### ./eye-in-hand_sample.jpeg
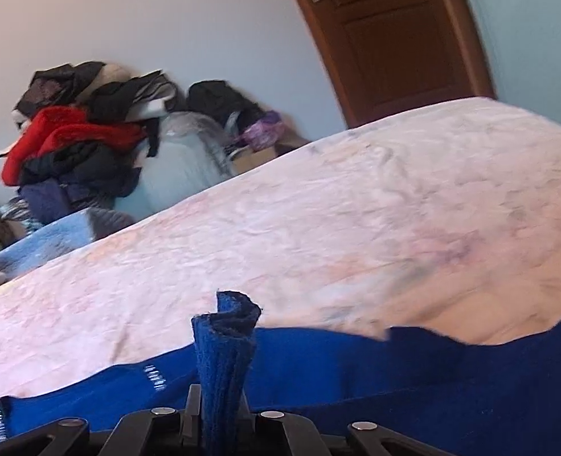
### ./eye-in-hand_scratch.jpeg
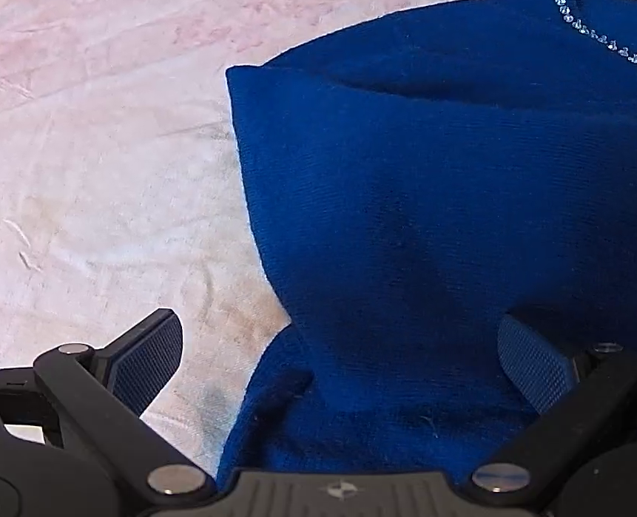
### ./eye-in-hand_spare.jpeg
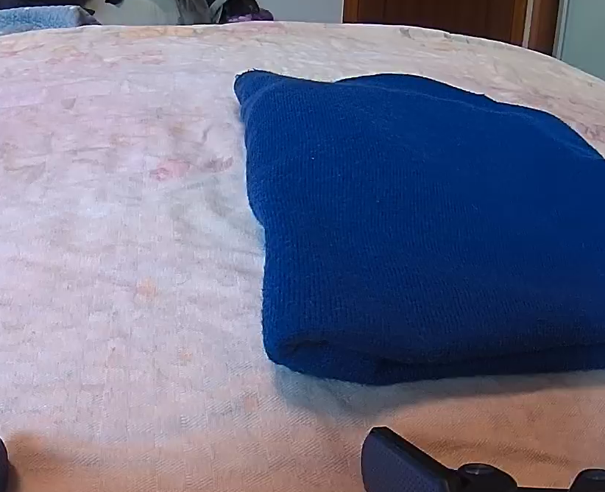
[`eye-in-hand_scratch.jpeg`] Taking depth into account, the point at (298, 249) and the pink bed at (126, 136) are 13 cm apart.
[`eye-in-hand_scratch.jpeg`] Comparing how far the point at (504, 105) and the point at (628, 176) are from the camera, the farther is the point at (504, 105).
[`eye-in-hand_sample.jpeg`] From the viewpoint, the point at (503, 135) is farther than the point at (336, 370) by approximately 19 cm.
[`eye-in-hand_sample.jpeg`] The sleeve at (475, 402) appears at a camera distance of 17 cm.
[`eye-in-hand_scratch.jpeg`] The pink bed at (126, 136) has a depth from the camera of 26 cm.
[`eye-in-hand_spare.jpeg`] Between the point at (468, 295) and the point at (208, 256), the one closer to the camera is the point at (468, 295).
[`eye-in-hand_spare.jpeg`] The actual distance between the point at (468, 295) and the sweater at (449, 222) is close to 4 cm.
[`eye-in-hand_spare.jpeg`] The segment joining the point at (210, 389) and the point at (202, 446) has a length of 2 cm.
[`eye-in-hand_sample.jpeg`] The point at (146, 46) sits 211 cm from the camera.
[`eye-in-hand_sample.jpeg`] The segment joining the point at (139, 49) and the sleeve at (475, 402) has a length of 238 cm.
